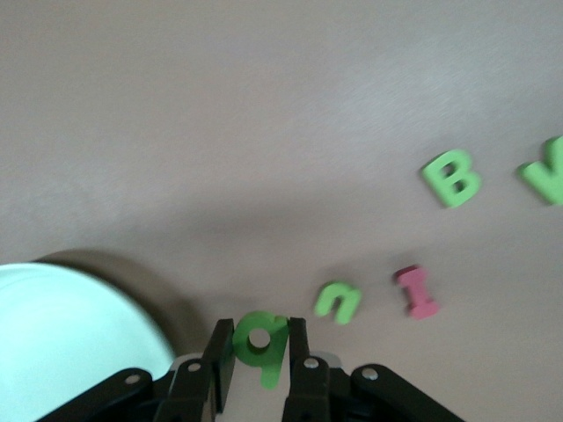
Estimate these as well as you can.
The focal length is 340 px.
In reality, the small green letter at (449, 175) is 2.8 centimetres wide.
From the lens, the small green letter at (449, 175) is about 20.5 centimetres away.
The segment joining the small green letter at (449, 175) and the mint green plate at (71, 330) has a length of 27.4 centimetres.
In this image, the depth of the mint green plate at (71, 330) is roughly 23.9 centimetres.
